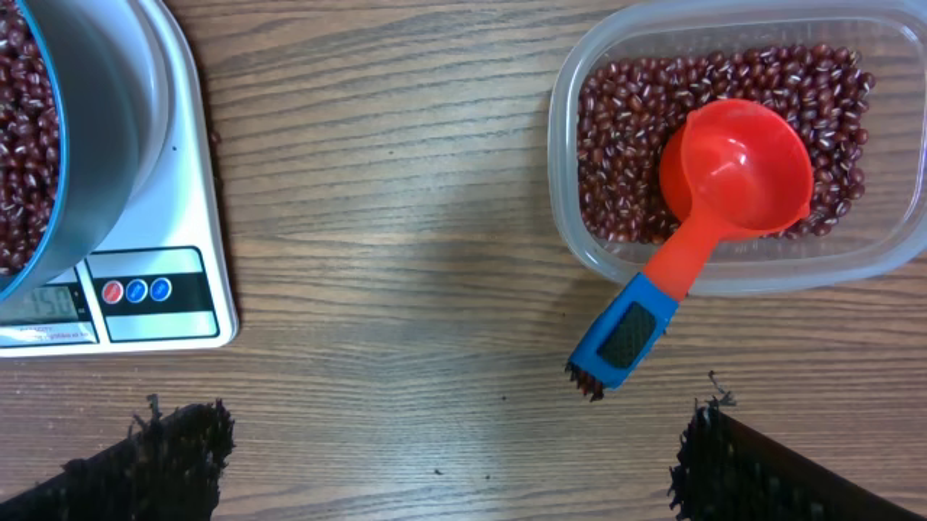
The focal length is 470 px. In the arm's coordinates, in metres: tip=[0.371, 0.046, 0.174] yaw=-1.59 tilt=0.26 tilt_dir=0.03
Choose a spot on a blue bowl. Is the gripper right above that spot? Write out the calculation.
Blue bowl: pixel (97, 149)
Spot straight below the gripper: (465, 265)
Gap right in the picture ~ -0.143 m
Gap up in the picture ~ 0.061 m
Picture right, in the arm's axes = (cos(yaw), sin(yaw)) = (cos(-1.59), sin(-1.59)) = (-0.019, -1.000)
Picture up, in the arm's axes = (-sin(yaw), cos(yaw)) = (1.000, -0.019)
Move = gap right * picture right + gap up * picture up = -0.143 * (-0.019, -1.000) + 0.061 * (1.000, -0.019) = (0.064, 0.142) m
Target = tip + move = (0.371, 0.046) + (0.064, 0.142) = (0.435, 0.188) m
Distance to move = sqrt(0.064**2 + 0.142**2) = 0.156 m
Lined up (within 0.02 m)? 0.156 >= 0.02, so no
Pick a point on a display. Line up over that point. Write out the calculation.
Display: pixel (47, 308)
Spot straight below the gripper: (465, 265)
Gap right in the picture ~ -0.241 m
Gap up in the picture ~ -0.025 m
Picture right, in the arm's axes = (cos(yaw), sin(yaw)) = (cos(-1.59), sin(-1.59)) = (-0.019, -1.000)
Picture up, in the arm's axes = (-sin(yaw), cos(yaw)) = (1.000, -0.019)
Move = gap right * picture right + gap up * picture up = -0.241 * (-0.019, -1.000) + (-0.025) * (1.000, -0.019) = (-0.020, 0.241) m
Target = tip + move = (0.371, 0.046) + (-0.020, 0.241) = (0.351, 0.287) m
Distance to move = sqrt((-0.020)**2 + 0.241**2) = 0.242 m
Lined up before the move (within 0.02 m)? 0.242 >= 0.02, so no
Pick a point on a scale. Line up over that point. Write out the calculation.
Scale: pixel (139, 298)
Spot straight below the gripper: (465, 265)
Gap right in the picture ~ -0.185 m
Gap up in the picture ~ -0.018 m
Picture right, in the arm's axes = (cos(yaw), sin(yaw)) = (cos(-1.59), sin(-1.59)) = (-0.019, -1.000)
Picture up, in the arm's axes = (-sin(yaw), cos(yaw)) = (1.000, -0.019)
Move = gap right * picture right + gap up * picture up = -0.185 * (-0.019, -1.000) + (-0.018) * (1.000, -0.019) = (-0.014, 0.185) m
Target = tip + move = (0.371, 0.046) + (-0.014, 0.185) = (0.357, 0.231) m
Distance to move = sqrt((-0.014)**2 + 0.185**2) = 0.186 m
Lined up before the move (within 0.02 m)? 0.186 >= 0.02, so no
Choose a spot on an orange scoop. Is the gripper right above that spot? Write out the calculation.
Orange scoop: pixel (735, 164)
Spot straight below the gripper: (465, 265)
Gap right in the picture ~ 0.129 m
Gap up in the picture ~ 0.057 m
Picture right, in the arm's axes = (cos(yaw), sin(yaw)) = (cos(-1.59), sin(-1.59)) = (-0.019, -1.000)
Picture up, in the arm's axes = (-sin(yaw), cos(yaw)) = (1.000, -0.019)
Move = gap right * picture right + gap up * picture up = 0.129 * (-0.019, -1.000) + 0.057 * (1.000, -0.019) = (0.055, -0.130) m
Target = tip + move = (0.371, 0.046) + (0.055, -0.130) = (0.426, -0.084) m
Distance to move = sqrt(0.055**2 + (-0.130)**2) = 0.141 m
Lined up (within 0.02 m)? 0.141 >= 0.02, so no
